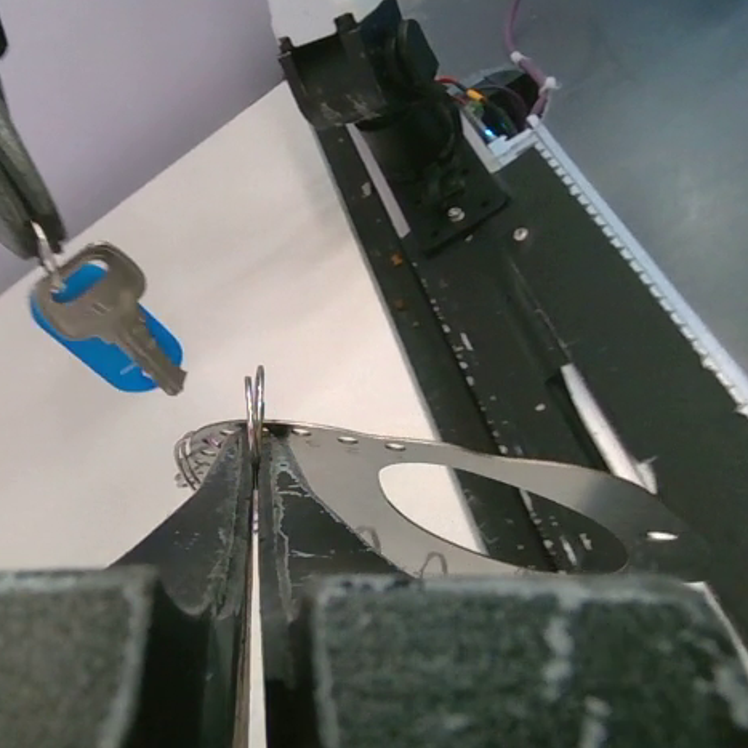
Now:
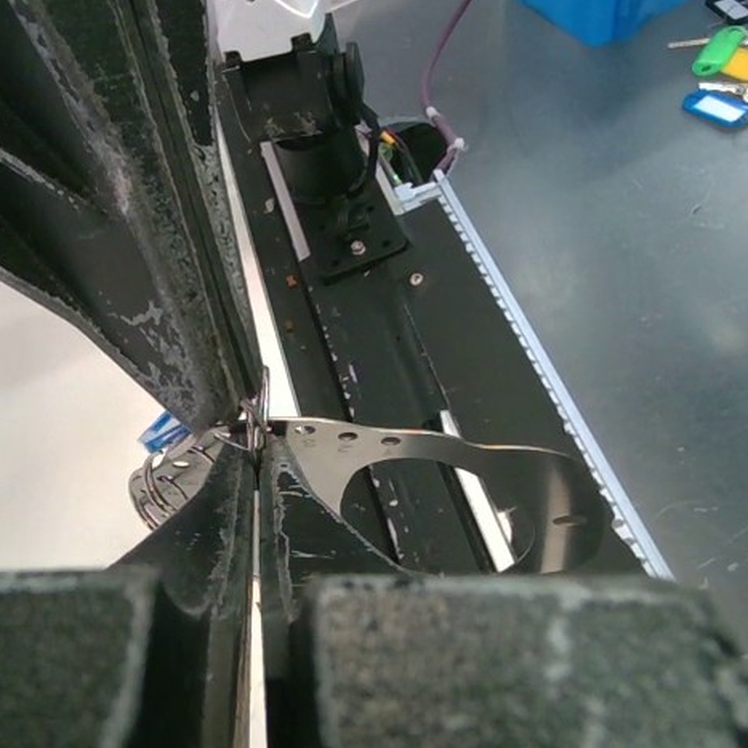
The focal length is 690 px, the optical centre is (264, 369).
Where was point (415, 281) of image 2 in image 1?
[519, 236]
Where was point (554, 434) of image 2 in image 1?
[693, 373]
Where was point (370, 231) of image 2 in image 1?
[467, 194]
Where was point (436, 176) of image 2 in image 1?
[531, 123]
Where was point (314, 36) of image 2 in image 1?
[360, 14]
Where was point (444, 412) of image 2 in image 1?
[566, 366]
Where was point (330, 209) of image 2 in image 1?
[422, 180]
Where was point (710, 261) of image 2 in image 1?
out of view
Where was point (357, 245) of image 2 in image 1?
[455, 212]
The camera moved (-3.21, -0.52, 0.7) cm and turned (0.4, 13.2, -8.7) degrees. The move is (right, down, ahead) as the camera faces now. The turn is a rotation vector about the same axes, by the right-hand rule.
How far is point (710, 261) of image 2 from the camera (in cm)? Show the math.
In image 1: out of view, so can't triangulate
Depth ≈ 43.1 cm
